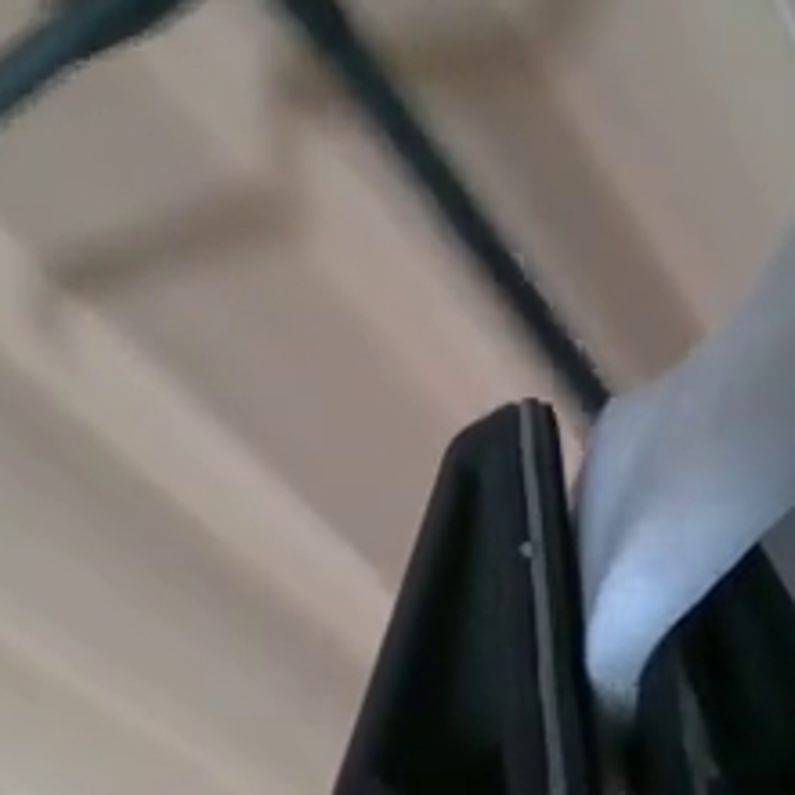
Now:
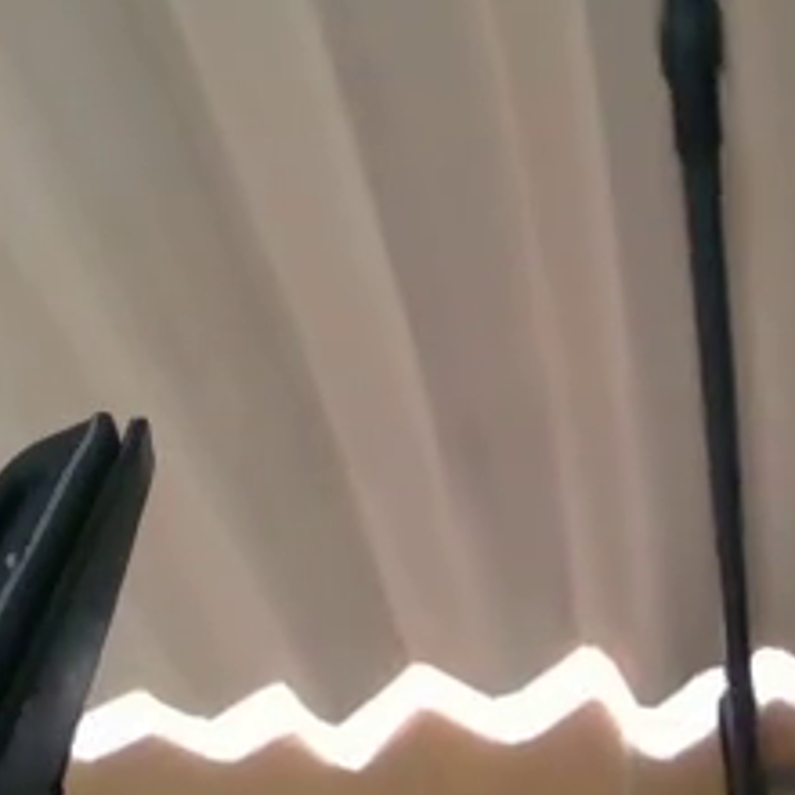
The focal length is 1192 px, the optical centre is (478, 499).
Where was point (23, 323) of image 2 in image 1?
[133, 773]
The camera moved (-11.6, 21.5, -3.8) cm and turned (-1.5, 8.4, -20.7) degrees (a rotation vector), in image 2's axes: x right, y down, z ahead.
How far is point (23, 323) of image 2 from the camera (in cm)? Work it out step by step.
Same point in image 1: (133, 773)
Lens distortion: small
With the camera's turn undone = (133, 773) rotated by (1.5, -8.4, 20.7) degrees = (-136, 577)
Disparity in y = 577 - 323 = 254 px
Pixels from centre = 577 - 499 = 78 px
Depth = (focal length × move down - pixels from centre × move ahead) / disparity = (1192 × 21.5 - 78 × (-3.8)) / 254 = (25628 - (-296.4)) / 254 = 25924.4 / 254 = 102.1 cm
